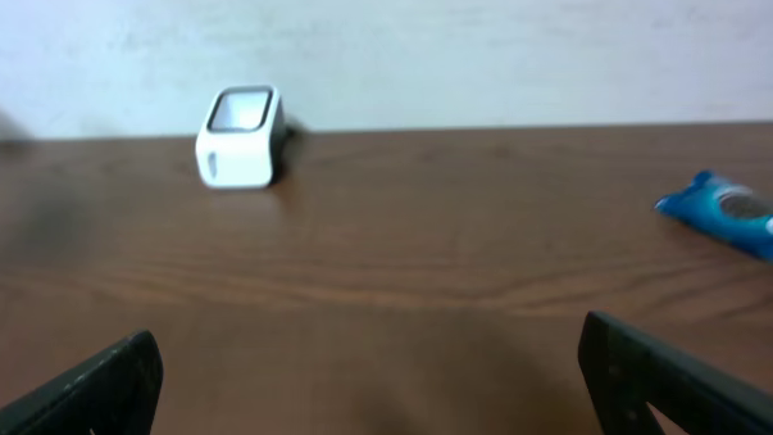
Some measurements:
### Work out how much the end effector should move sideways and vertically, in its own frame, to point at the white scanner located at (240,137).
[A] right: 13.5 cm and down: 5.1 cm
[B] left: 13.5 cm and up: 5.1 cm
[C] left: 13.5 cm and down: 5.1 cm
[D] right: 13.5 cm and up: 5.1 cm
C

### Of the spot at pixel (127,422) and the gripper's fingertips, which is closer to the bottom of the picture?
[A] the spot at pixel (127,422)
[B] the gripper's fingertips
A

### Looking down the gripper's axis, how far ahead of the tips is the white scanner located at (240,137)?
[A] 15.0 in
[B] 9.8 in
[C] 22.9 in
A

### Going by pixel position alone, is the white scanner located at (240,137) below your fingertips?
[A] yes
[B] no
B

